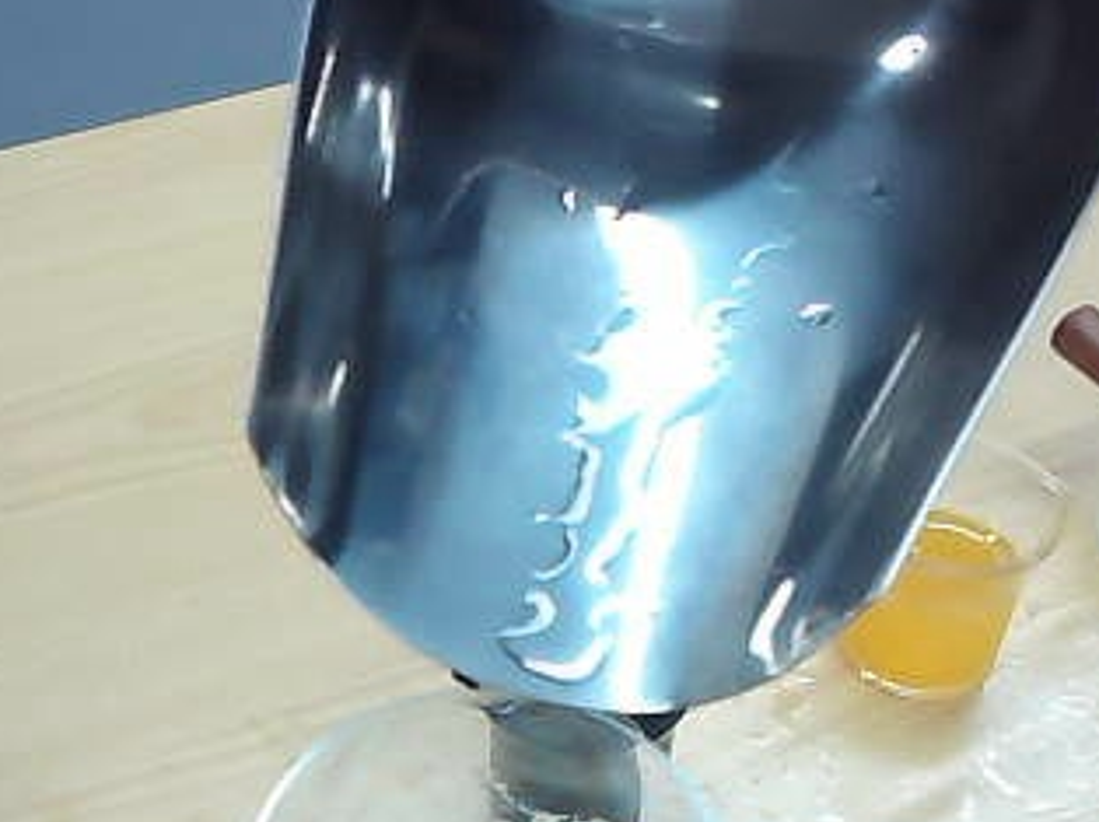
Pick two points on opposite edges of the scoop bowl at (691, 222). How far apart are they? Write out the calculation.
Physical span ~ 10.6 cm
Edge pixels: (287, 176), (1045, 287)
Apparent span = sqrt((1045 - 287)**2 + (287 - 176)**2) = 766 px
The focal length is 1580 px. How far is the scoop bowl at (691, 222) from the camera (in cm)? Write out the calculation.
Distance = focal length * physical span / apparent span = 1580 * 10.6 / 766 = 21.9 cm
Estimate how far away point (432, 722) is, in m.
0.228
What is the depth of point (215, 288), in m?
0.622
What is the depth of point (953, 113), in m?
0.220
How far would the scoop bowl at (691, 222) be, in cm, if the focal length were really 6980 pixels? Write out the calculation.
Distance = focal length * physical span / apparent span = 6980 * 10.6 / 766 = 96.6 cm
